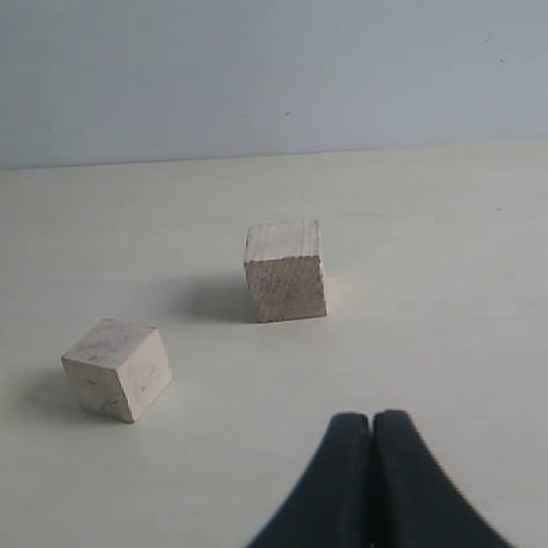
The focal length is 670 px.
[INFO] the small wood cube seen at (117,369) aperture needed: 61 mm
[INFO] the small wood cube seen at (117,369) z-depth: 363 mm
